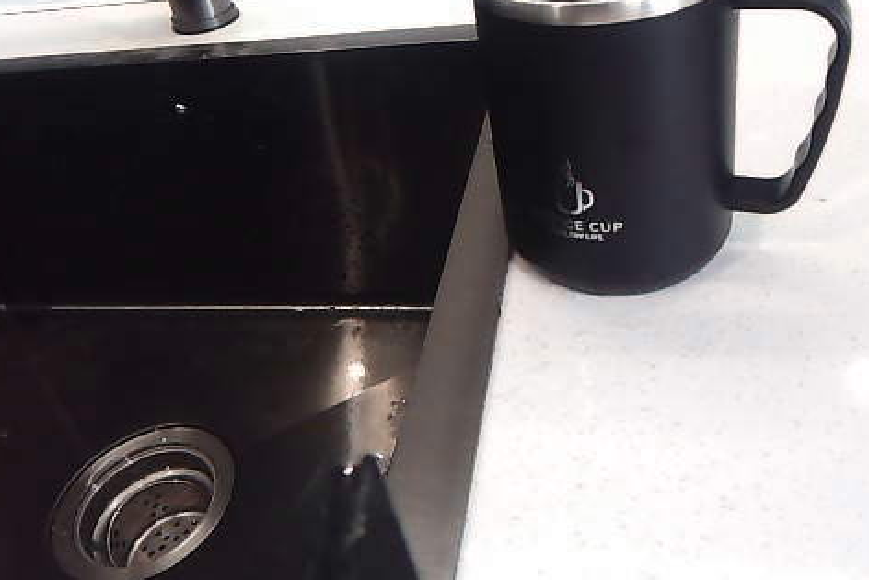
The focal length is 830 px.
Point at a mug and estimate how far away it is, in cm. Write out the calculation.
Location: (612, 115)
Endpoints: (491, 126), (847, 67)
Size in the image = sqrt((847 - 491)^2 + (126 - 67)^2) = 361 px
Real size: about 11.1 cm
Distance from the camera = focal length * real size / size in the image = 830 * 11.1 / 361 = 25.5 cm
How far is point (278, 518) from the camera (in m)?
0.42
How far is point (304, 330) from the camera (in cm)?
55.0
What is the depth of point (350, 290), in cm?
56.8
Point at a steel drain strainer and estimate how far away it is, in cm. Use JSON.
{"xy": [140, 501], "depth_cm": 45.2}
